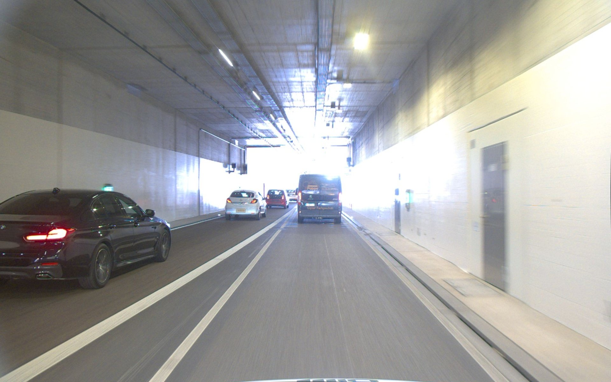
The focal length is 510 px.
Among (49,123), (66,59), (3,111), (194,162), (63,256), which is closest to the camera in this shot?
(63,256)

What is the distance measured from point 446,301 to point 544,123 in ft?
8.99

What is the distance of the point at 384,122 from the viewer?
2135cm

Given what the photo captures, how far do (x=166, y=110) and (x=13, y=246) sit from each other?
1629 cm

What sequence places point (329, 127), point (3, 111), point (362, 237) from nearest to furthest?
point (3, 111), point (362, 237), point (329, 127)

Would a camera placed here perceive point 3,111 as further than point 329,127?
No

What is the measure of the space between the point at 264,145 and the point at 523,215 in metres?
37.5

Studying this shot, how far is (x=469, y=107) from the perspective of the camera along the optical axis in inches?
379

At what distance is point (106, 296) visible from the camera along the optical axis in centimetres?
756

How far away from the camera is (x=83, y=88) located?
1476 centimetres

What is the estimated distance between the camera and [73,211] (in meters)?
7.30

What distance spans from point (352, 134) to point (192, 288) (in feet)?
92.7

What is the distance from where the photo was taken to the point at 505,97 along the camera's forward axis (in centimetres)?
787

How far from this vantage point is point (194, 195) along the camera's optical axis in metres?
26.6

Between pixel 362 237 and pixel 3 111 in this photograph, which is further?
pixel 362 237

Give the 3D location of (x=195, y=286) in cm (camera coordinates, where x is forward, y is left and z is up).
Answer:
(834, 186, -153)

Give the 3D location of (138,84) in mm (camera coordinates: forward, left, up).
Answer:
(17789, 5961, 3411)

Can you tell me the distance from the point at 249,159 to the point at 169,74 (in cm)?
2986

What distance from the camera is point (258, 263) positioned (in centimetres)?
1101

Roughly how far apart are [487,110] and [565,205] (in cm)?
307

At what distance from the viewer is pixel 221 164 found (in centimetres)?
3352

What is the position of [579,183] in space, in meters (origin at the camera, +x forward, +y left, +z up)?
(5.64, -2.96, 0.05)

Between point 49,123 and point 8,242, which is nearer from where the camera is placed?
point 8,242
